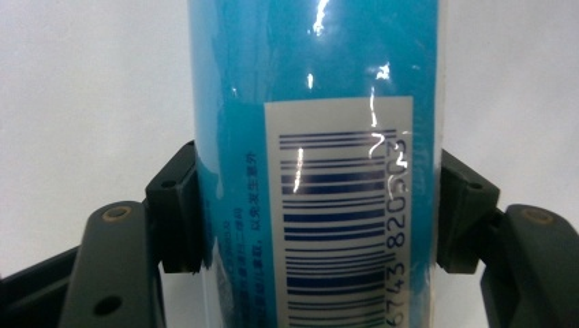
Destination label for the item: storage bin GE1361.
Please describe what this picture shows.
A shiny blue cylindrical container with a printed barcode stands between two black gripper fingers against a plain whitish background.
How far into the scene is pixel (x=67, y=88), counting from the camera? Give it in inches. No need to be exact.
4
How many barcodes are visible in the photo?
There is one barcode visible.
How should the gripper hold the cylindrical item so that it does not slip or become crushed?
Firmly but gently, on both sides
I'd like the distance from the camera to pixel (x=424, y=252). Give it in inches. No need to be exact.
3
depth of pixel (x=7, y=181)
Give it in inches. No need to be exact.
4
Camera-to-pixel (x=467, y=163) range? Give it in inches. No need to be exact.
5
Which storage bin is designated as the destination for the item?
The designated storage bin is GE1361.
